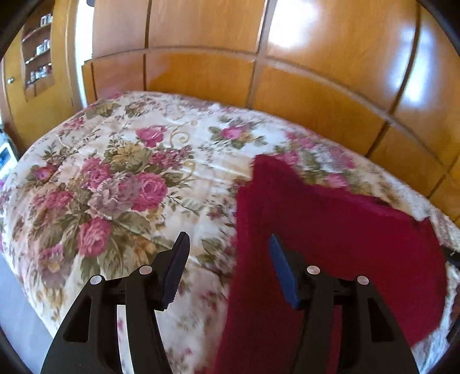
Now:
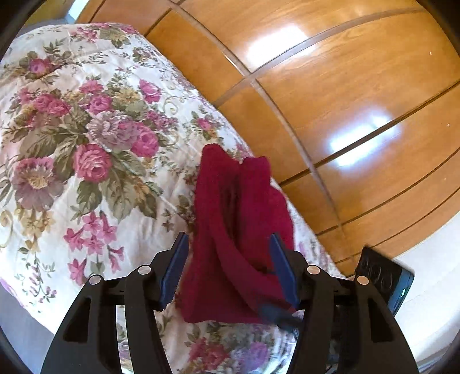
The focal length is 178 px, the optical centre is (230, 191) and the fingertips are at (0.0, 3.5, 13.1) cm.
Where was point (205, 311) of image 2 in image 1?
out of view
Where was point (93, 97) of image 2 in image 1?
[91, 174]
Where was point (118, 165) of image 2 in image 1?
[117, 231]
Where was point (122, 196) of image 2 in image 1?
[120, 264]
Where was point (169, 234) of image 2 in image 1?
[185, 299]
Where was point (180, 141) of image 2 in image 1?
[199, 168]
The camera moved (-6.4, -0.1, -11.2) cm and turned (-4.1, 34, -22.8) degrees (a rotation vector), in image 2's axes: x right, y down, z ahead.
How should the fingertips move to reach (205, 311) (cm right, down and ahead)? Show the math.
Same point in image 1: out of view, so can't triangulate
Depth ≈ 15.9 cm
Right of the camera ≈ -2.6 cm
Down from the camera ≈ 12.8 cm
Offset = (right, down, depth) − fingertips = (-2.6, 12.8, 15.9) − (0.0, 3.5, 13.1) = (-2.6, 9.3, 2.8) cm
Would closing now pinch that exact spot? no
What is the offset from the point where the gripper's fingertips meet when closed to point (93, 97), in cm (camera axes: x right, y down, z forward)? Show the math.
Same point in image 1: (91, 174)
Lens distortion: too large to triangulate
Depth ≈ 16.8 cm
Right of the camera ≈ -19.3 cm
Down from the camera ≈ -13.3 cm
Offset = (right, down, depth) − fingertips = (-19.3, -13.3, 16.8) − (0.0, 3.5, 13.1) = (-19.3, -16.8, 3.7) cm
Would closing now pinch that exact spot? no
